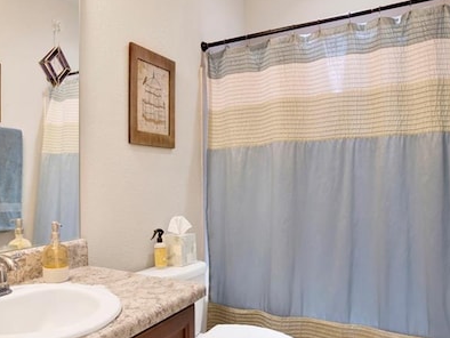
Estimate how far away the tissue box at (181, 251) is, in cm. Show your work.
Edge pixels: (183, 234), (183, 266)
True span ≈ 15.7 cm
Apparent span = 266 − 234 = 32 px
Focal length ≈ 370 px
Depth = focal length × true span / apparent span = 370 × 15.7 / 32 = 181.5 cm
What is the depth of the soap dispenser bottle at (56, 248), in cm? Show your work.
Edge pixels: (55, 221), (55, 283)
True span ≈ 19.8 cm
Apparent span = 283 − 221 = 62 px
Depth = focal length × true span / apparent span = 370 × 19.8 / 62 = 118.2 cm
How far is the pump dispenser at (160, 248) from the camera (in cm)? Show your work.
Edge pixels: (158, 228), (161, 268)
True span ≈ 19.1 cm
Apparent span = √((161 − 158)² + (268 − 228)²) = 40 px
Depth = focal length × true span / apparent span = 370 × 19.1 / 40 = 176.7 cm
